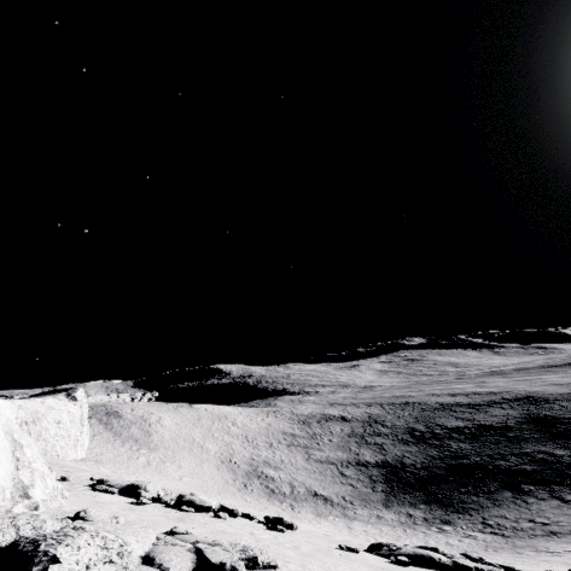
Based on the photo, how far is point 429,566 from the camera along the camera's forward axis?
11.1 meters

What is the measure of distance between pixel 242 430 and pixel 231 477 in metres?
23.0

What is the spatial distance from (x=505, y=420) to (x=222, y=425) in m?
54.8

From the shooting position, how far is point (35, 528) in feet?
17.5

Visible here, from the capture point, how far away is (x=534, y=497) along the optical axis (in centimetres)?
4265

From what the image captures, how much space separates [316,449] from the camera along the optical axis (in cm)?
7153

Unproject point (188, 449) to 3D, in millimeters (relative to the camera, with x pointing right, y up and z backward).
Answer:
(-14425, -25324, -63321)

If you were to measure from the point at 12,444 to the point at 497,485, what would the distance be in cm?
5496

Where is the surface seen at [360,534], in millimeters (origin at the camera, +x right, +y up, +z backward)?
(7515, -23993, -38550)

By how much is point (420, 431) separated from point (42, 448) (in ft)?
206

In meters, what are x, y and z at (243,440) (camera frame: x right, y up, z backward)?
(-7.14, -28.12, -73.60)

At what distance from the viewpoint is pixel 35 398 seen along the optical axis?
146 ft

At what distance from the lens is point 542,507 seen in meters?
39.8

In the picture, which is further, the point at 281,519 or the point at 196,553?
the point at 281,519

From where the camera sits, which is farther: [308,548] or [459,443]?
[459,443]

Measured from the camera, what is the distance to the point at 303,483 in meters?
57.4

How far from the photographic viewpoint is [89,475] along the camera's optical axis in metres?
21.9

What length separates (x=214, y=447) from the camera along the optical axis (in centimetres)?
6691

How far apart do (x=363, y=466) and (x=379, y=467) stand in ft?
8.24

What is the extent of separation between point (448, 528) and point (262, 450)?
1374 inches

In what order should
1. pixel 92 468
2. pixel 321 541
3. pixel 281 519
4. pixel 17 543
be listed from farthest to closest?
1. pixel 92 468
2. pixel 281 519
3. pixel 321 541
4. pixel 17 543

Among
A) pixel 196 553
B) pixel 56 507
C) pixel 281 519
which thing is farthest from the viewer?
pixel 281 519

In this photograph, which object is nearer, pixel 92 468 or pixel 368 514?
pixel 92 468
